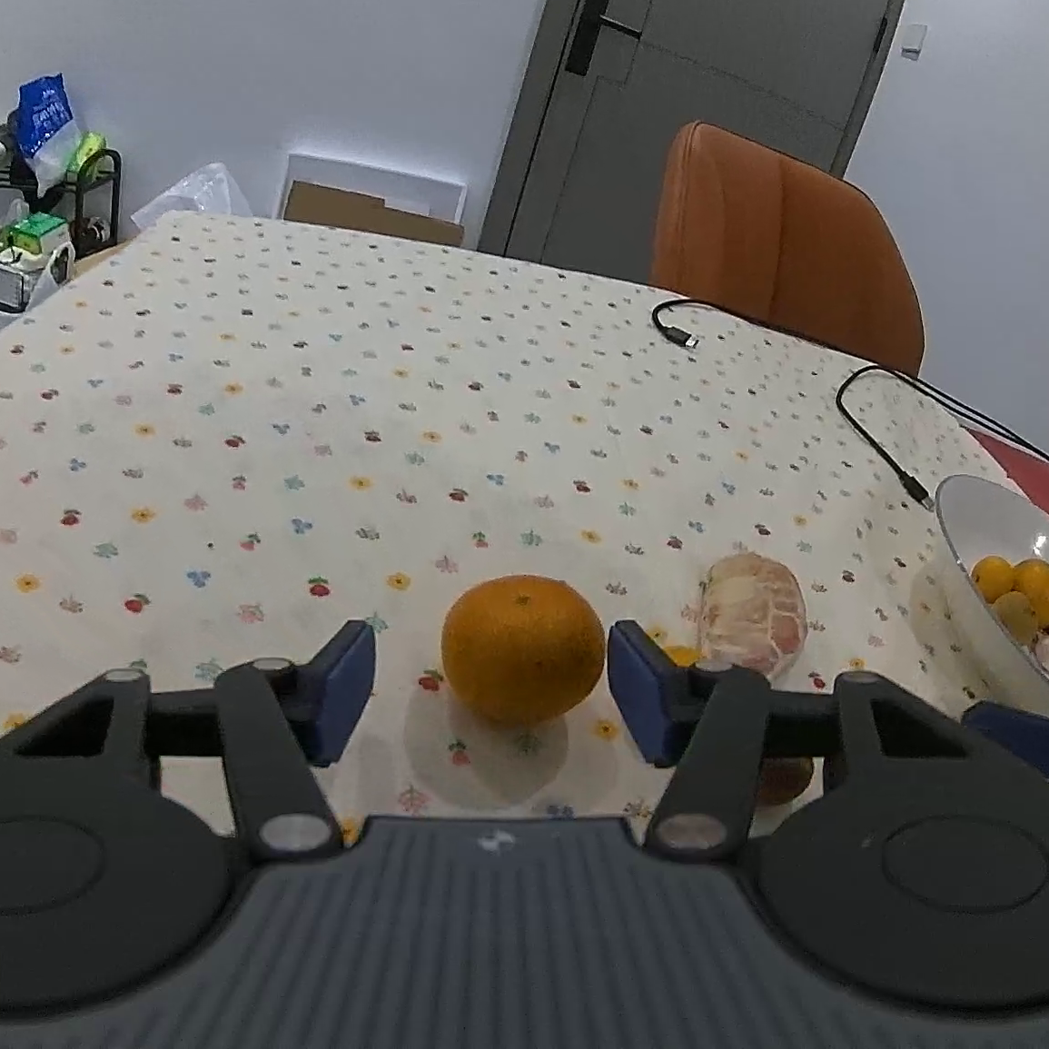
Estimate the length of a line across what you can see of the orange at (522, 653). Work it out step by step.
Actual span ~ 4.0 cm
Endpoints: (522, 575), (522, 725)
Span in the image = 725 - 575 = 150 px
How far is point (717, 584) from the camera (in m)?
0.244
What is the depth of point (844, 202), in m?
0.715
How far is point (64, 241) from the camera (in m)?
1.298
